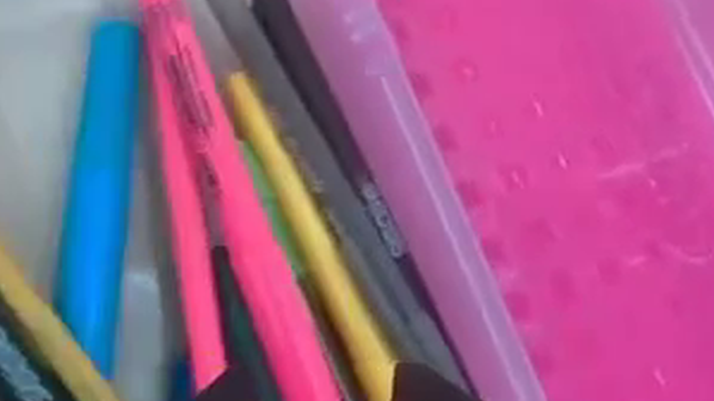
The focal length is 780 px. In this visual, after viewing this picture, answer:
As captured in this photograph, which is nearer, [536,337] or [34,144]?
[34,144]

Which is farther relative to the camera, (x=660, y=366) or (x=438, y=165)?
(x=660, y=366)

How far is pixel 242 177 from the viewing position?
0.171 meters

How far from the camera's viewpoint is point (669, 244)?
9.71 inches

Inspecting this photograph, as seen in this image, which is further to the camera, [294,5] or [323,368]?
[294,5]

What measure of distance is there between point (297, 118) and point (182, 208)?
0.119 ft

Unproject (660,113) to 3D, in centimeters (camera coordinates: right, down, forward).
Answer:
(9.4, -2.7, 26.0)

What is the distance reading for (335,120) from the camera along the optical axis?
190mm

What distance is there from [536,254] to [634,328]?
37mm

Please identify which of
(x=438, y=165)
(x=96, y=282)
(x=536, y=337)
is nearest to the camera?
(x=96, y=282)

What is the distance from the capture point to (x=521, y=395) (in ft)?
0.567

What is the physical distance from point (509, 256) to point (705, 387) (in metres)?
0.073

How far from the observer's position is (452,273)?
17.9cm

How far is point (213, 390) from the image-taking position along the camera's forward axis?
91mm

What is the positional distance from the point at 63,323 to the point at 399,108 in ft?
0.291

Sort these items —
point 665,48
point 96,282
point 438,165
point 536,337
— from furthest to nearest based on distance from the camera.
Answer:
point 665,48 > point 536,337 > point 438,165 > point 96,282

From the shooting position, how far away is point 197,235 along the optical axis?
0.545 feet

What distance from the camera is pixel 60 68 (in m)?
0.180

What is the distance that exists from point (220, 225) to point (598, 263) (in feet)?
0.389

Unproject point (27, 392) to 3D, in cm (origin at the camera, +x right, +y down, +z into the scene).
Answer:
(-6.2, 3.6, 13.7)

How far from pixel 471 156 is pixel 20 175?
12.2 cm

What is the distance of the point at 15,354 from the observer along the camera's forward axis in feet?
0.454

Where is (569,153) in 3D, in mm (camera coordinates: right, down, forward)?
(62, -13, 240)
